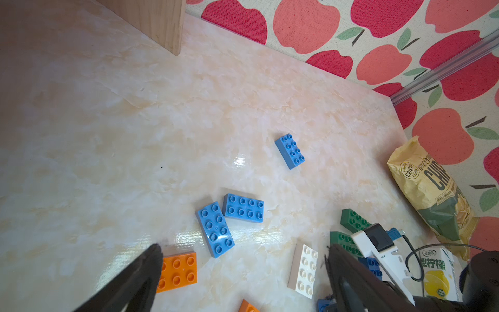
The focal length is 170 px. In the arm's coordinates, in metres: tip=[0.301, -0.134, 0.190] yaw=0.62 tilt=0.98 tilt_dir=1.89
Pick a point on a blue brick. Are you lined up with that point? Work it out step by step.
Blue brick: at (217, 236)
Going straight down, the gripper lands at: (194, 245)
Error right in the picture ~ 0.026 m
Error up in the picture ~ 0.010 m
Picture right, in the arm's axes = (cos(yaw), sin(yaw)) = (cos(0.62), sin(0.62)) = (0.814, 0.581)
Picture up, in the arm's axes = (-sin(yaw), cos(yaw)) = (-0.581, 0.814)
Move = error right * picture right + error up * picture up = 0.026 * (0.814, 0.581) + 0.010 * (-0.581, 0.814) = (0.015, 0.023) m
Target = tip + move = (0.301, -0.134) + (0.015, 0.023) = (0.316, -0.111) m
Length of the move = sqrt(0.015**2 + 0.023**2) = 0.027 m
Lined up (within 0.02 m)? 0.027 >= 0.02, so no
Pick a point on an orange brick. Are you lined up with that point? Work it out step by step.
Orange brick: at (179, 270)
Going straight down, the gripper lands at: (194, 245)
Error right in the picture ~ -0.018 m
Error up in the picture ~ -0.025 m
Picture right, in the arm's axes = (cos(yaw), sin(yaw)) = (cos(0.62), sin(0.62)) = (0.814, 0.581)
Picture up, in the arm's axes = (-sin(yaw), cos(yaw)) = (-0.581, 0.814)
Move = error right * picture right + error up * picture up = -0.018 * (0.814, 0.581) + (-0.025) * (-0.581, 0.814) = (0.000, -0.031) m
Target = tip + move = (0.301, -0.134) + (0.000, -0.031) = (0.301, -0.165) m
Length of the move = sqrt(0.000**2 + (-0.031)**2) = 0.031 m
Lined up (within 0.02 m)? 0.031 >= 0.02, so no
